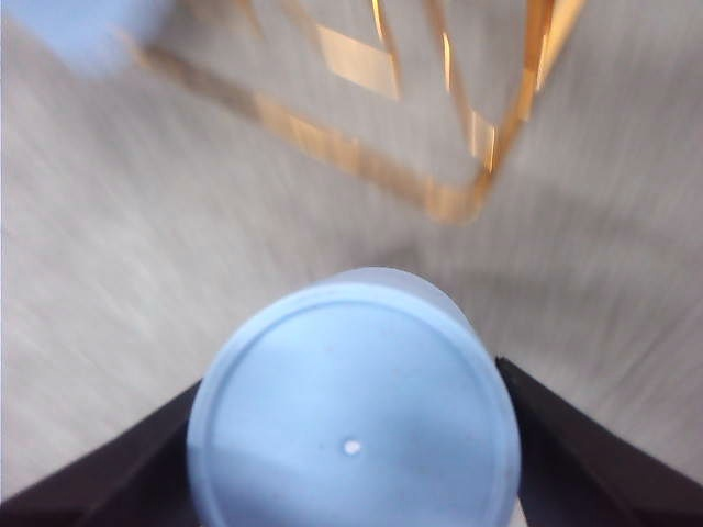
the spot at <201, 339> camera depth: 0.251m
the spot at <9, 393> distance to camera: 0.274m
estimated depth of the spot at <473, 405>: 0.084m
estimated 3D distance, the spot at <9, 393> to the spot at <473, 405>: 0.290m
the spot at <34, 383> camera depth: 0.271m
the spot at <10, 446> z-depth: 0.270m
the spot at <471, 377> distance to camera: 0.084m
